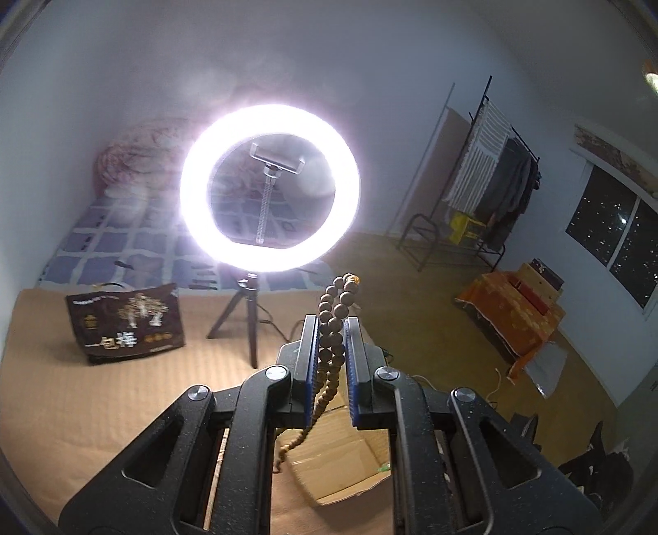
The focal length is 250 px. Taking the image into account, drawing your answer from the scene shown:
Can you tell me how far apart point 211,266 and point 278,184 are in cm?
100.5

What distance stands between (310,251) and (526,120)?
10.970 feet

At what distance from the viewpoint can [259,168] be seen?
1042 mm

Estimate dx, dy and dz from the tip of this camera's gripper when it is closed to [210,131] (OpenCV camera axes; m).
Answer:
(-0.142, -0.188, 0.122)

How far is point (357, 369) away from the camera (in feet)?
0.265

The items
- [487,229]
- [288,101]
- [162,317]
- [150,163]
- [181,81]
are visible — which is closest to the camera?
[162,317]

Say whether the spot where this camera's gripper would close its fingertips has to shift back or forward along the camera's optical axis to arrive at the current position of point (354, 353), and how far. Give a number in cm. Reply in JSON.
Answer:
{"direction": "back", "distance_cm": 3.9}

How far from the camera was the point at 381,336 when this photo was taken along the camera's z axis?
46.43 inches

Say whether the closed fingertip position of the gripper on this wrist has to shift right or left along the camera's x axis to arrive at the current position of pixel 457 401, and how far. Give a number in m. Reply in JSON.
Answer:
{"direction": "right", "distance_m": 0.038}

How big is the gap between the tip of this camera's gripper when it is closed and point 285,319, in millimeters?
522

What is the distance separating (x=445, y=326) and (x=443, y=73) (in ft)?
6.425

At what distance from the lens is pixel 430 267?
6.782 feet

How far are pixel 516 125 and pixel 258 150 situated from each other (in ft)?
10.347

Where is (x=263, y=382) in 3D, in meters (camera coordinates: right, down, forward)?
(-0.021, 0.039, 0.071)

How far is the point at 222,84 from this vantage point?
1.101 metres

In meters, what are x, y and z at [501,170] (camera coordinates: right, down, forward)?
(1.520, -0.773, 1.756)

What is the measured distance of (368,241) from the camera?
2.104 m

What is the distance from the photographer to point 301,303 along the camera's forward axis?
2.303 ft

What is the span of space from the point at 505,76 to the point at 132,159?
312.2cm

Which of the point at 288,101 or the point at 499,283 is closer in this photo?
the point at 288,101

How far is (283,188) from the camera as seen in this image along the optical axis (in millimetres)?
1525

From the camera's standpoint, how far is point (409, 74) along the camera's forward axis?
145.8 centimetres

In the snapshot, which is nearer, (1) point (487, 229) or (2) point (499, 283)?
(2) point (499, 283)

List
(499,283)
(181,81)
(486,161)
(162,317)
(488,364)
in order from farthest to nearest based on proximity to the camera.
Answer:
(486,161), (499,283), (488,364), (181,81), (162,317)

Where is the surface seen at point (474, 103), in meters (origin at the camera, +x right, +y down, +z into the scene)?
(1.365, -1.454, 1.759)

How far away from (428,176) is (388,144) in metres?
0.566

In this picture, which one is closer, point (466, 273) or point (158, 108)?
point (158, 108)
